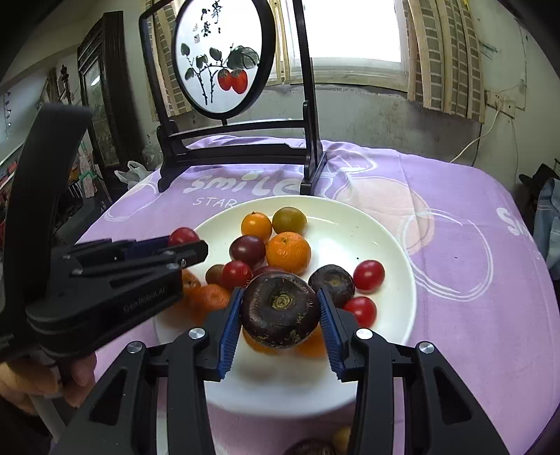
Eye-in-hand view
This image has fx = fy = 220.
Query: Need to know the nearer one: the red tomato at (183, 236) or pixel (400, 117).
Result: red tomato at (183, 236)
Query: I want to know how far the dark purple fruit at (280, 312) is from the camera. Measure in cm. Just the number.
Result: 10.3
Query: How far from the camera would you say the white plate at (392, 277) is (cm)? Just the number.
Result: 19.0
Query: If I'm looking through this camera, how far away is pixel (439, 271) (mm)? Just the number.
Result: 195
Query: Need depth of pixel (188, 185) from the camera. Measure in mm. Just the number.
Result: 420
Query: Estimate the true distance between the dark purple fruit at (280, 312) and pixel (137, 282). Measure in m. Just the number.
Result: 0.069
